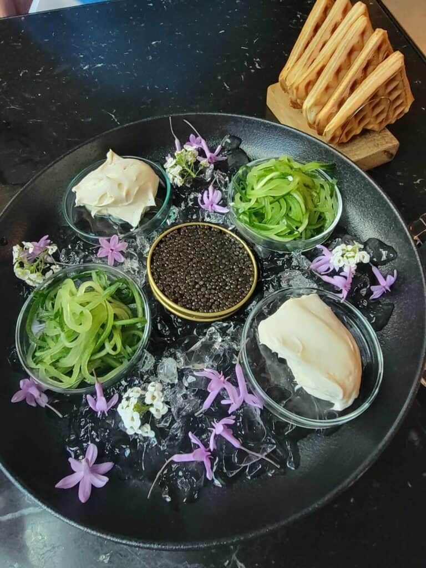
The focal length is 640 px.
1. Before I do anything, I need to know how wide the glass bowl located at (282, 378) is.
about 8.5cm
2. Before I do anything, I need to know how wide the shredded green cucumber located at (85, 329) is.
about 7.6cm
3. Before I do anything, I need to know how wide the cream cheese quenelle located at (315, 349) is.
about 3.9cm
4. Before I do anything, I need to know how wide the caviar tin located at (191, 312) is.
about 6.7cm
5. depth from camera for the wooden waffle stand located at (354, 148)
about 47.0cm
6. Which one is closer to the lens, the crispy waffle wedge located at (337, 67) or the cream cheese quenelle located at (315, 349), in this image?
the cream cheese quenelle
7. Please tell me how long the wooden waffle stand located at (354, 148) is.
about 10.4cm
